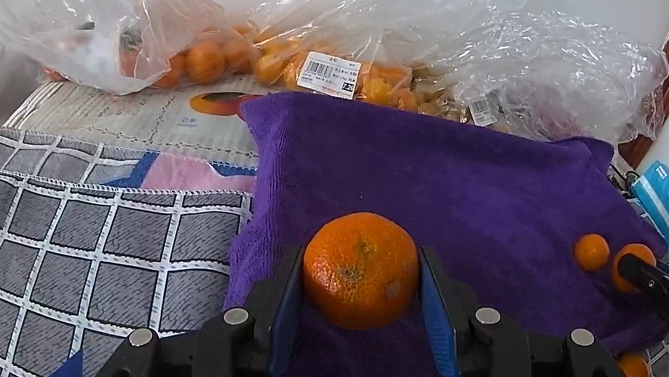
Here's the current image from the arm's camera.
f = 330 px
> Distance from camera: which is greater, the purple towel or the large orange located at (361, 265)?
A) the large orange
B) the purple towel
B
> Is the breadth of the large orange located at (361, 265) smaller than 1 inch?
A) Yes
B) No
B
